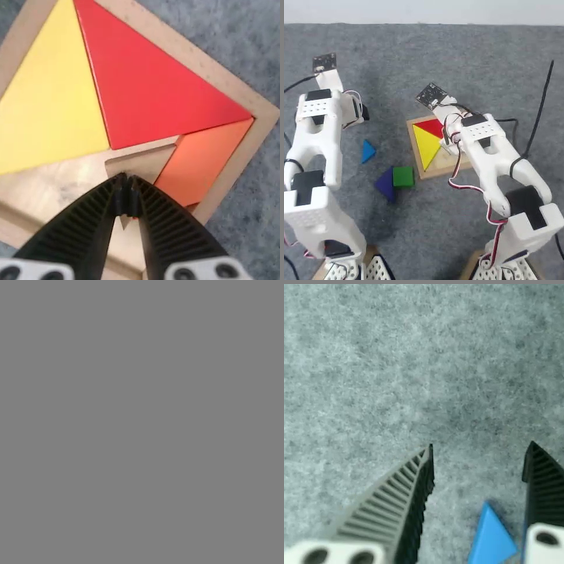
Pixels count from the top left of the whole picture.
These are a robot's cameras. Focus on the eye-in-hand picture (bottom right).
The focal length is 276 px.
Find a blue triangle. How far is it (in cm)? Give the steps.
Position in the image: (492, 539)
Endpoints: (476, 532), (515, 543)
Size in pixels = sqrt((515 - 476)^2 + (543 - 532)^2) = 41 px
Physical size ≈ 2.1 cm
Distance = focal length * physical size / size in pixels = 276 * 2.1 / 41 = 14.1 cm
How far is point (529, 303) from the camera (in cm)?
13.4
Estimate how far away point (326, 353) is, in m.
0.13
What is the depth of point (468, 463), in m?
0.14
